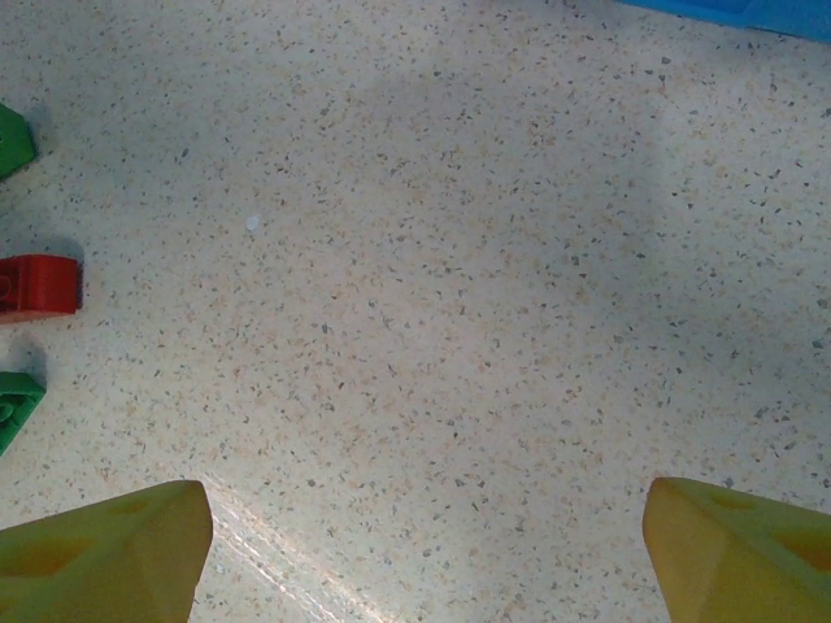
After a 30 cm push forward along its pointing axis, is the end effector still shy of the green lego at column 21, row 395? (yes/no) No.
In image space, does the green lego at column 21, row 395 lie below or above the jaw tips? Above.
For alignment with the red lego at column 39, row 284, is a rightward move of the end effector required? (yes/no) No.
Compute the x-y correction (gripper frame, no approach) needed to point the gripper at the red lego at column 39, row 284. 20.5 cm to the left; 3.2 cm down.
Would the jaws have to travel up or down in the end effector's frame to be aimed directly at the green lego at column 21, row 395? Down.
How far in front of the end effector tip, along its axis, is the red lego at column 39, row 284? 18.0 cm.
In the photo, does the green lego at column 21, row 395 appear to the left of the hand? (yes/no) Yes.
